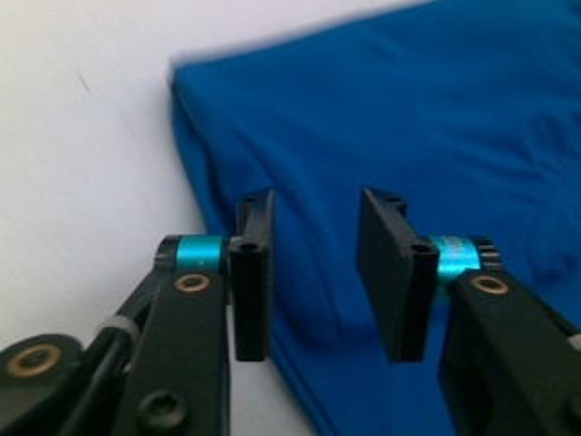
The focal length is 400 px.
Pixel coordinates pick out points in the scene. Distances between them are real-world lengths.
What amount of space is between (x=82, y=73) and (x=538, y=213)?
0.206 metres

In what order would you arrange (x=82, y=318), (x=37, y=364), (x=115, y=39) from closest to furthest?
(x=37, y=364) < (x=82, y=318) < (x=115, y=39)

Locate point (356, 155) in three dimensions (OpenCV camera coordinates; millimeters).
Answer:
(28, -26, 167)

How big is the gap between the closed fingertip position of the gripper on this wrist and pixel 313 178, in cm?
4.5

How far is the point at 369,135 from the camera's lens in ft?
0.569

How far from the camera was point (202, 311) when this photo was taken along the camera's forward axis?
0.065 m

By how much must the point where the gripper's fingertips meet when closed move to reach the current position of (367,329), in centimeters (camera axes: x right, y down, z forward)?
(1.6, 3.3, 1.1)

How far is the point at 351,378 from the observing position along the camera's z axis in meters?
0.127

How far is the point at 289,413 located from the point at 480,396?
65 millimetres

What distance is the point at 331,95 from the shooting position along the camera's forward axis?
177 mm

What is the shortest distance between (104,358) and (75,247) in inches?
3.02

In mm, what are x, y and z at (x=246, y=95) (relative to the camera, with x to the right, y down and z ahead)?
(-18, -51, 163)

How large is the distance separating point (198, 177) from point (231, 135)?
0.021 meters

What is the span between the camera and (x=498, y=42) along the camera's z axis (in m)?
0.233

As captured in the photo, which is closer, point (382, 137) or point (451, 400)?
point (451, 400)

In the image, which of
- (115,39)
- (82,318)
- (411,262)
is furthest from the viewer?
(115,39)

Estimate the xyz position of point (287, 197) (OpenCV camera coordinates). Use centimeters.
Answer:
(-0.1, -0.8, 14.4)

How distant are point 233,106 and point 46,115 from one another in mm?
69

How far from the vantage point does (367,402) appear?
0.127 meters

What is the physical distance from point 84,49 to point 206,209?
0.093m

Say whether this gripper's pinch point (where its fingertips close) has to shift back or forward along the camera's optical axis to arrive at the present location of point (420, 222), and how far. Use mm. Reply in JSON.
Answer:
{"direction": "forward", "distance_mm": 51}

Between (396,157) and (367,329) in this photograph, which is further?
(396,157)

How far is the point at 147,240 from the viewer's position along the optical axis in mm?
132

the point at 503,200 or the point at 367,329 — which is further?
the point at 503,200

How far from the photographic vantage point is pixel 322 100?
0.174 meters

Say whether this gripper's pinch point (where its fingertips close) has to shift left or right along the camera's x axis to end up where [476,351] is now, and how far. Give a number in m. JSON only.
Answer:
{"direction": "right", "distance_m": 0.023}

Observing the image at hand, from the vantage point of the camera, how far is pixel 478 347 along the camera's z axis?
0.213 feet
